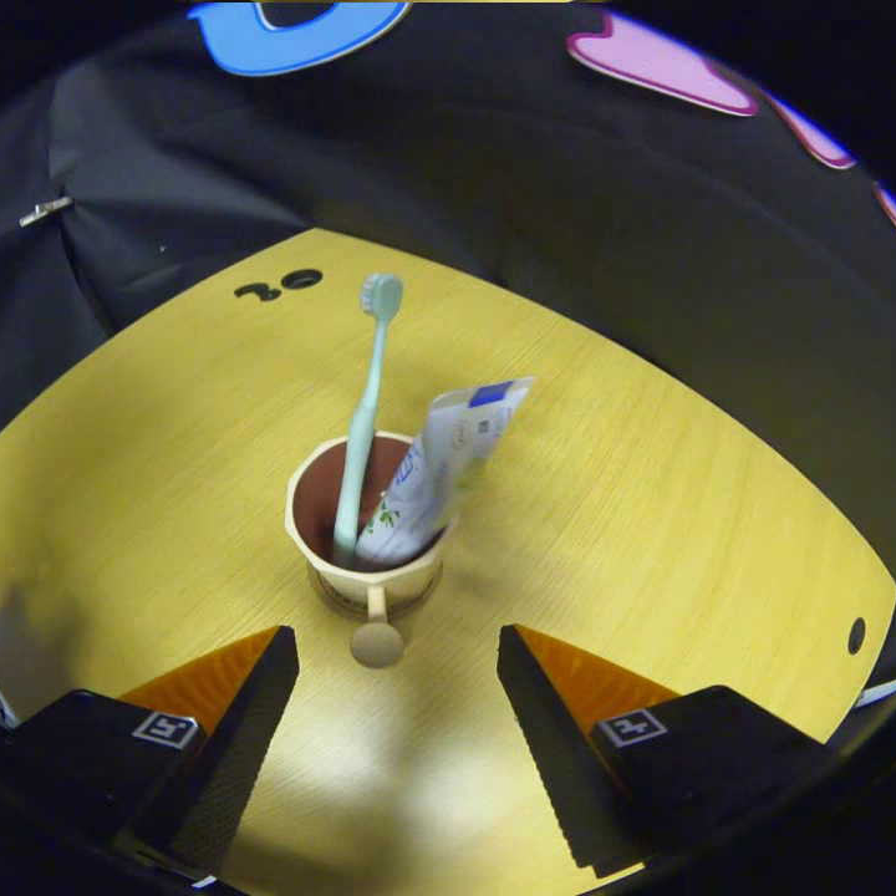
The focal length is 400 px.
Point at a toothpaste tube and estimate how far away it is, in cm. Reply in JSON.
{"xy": [468, 415], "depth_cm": 12.6}
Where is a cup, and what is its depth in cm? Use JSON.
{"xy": [373, 592], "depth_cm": 15.9}
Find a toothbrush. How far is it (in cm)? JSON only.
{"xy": [385, 288], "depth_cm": 14.8}
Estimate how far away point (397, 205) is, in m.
0.406
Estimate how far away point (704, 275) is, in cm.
22.6
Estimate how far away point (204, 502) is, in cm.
30.2
